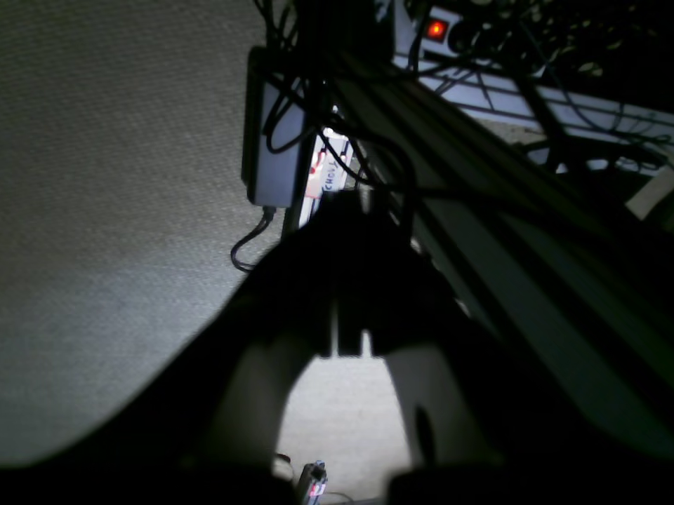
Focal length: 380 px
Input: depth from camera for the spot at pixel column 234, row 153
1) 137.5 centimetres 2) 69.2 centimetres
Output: 2) 69.2 centimetres
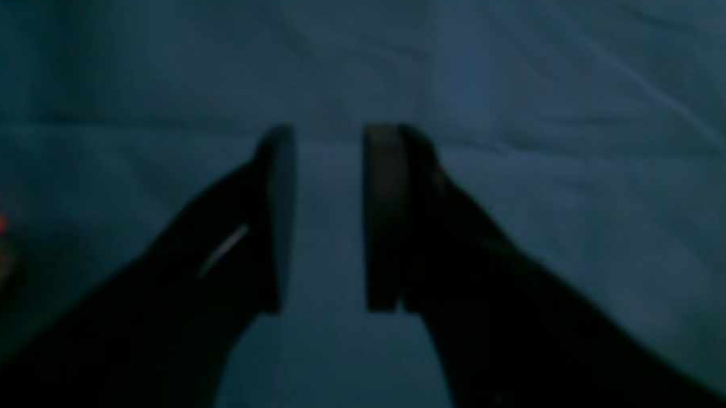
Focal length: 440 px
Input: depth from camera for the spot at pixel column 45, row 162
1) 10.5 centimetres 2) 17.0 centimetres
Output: 2) 17.0 centimetres
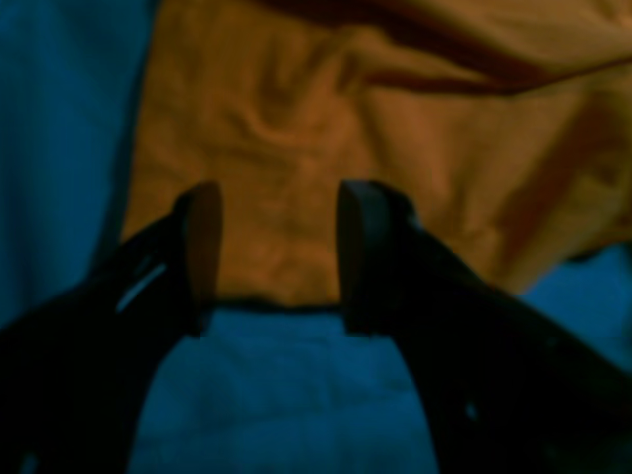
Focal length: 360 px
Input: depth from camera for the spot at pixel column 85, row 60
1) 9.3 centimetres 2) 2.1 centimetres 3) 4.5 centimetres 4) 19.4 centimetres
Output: 4) 19.4 centimetres
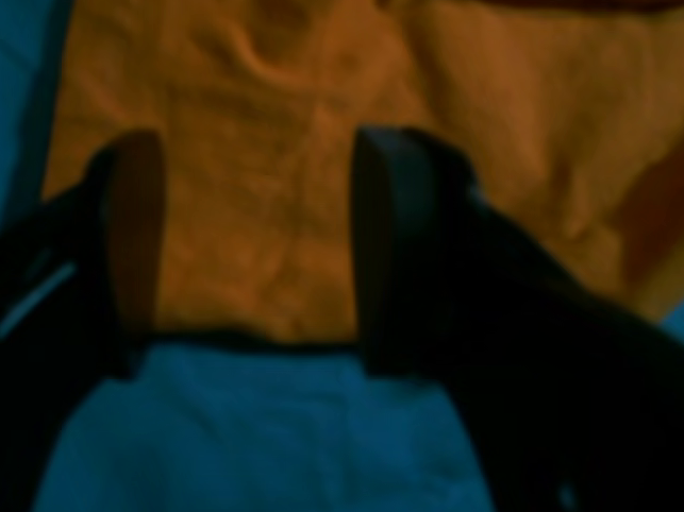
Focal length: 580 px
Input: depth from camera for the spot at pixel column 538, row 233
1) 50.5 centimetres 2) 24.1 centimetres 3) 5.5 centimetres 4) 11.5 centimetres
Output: 2) 24.1 centimetres
